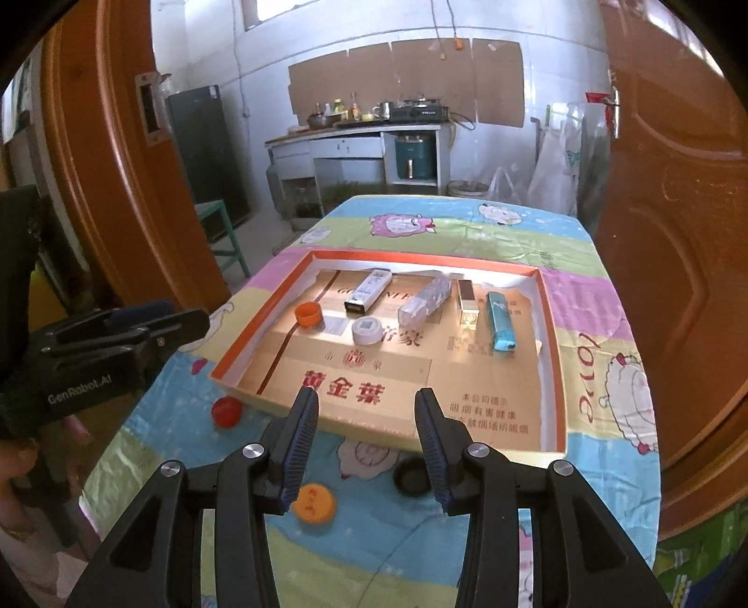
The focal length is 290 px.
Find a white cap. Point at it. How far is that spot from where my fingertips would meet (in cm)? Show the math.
Where the fingertips would meet: pixel (371, 400), depth ~ 12.9 cm
White cap: pixel (367, 328), depth ~ 27.4 cm
Ahead = object depth - fingertip depth = 27.4 - 12.9 = 14.5 cm
Right of the fingertips ~ -0.2 cm
Down from the fingertips ~ -2.9 cm
Total distance = sqrt(ahead**2 + right**2 + down**2) = sqrt(14.5**2 + (-0.2)**2 + (-2.9)**2) = 14.8 cm
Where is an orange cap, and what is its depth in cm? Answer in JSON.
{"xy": [315, 505], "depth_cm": 16.5}
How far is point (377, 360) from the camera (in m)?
0.26
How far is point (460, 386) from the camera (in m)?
0.23
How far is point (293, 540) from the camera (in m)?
0.15
